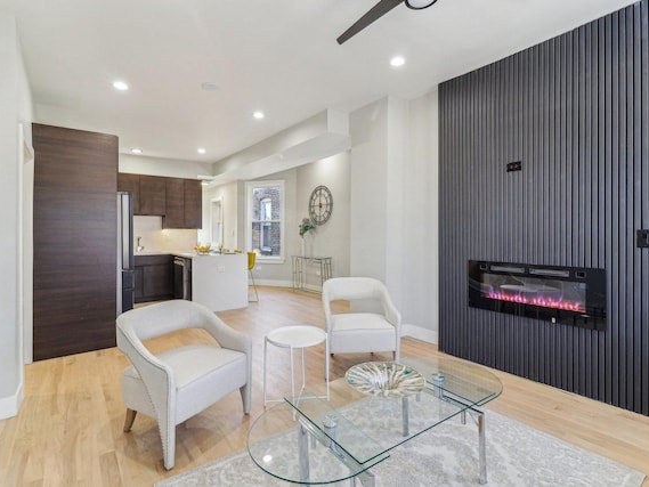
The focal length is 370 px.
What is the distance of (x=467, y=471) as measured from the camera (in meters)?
1.83

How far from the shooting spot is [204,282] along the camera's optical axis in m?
5.57

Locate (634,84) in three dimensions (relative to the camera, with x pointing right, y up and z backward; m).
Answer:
(2.08, 1.07, -2.45)

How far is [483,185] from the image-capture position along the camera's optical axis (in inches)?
132

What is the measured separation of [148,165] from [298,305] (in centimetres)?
409

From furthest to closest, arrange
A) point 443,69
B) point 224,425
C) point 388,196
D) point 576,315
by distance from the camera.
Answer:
point 388,196, point 443,69, point 576,315, point 224,425

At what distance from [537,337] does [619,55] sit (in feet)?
6.99

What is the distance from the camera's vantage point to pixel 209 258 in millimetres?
5604

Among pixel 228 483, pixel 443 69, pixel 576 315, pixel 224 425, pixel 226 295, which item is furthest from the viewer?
pixel 226 295

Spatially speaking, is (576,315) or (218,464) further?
(576,315)

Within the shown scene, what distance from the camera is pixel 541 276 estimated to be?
2.95 m

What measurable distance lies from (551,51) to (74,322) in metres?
4.94

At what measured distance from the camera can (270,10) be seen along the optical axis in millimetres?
2561

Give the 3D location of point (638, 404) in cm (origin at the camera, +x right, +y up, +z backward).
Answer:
(211, -108, -246)

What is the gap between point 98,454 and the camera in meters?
2.03

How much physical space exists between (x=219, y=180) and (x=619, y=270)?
289 inches

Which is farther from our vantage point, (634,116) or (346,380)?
(634,116)

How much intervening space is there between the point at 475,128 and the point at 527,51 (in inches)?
27.5

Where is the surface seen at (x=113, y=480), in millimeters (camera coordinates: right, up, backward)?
(-1042, -1171, -1806)

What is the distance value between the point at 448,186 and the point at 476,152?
0.42 metres

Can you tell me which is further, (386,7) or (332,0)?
(332,0)

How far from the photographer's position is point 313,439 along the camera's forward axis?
162 centimetres

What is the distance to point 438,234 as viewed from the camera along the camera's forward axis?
383 centimetres
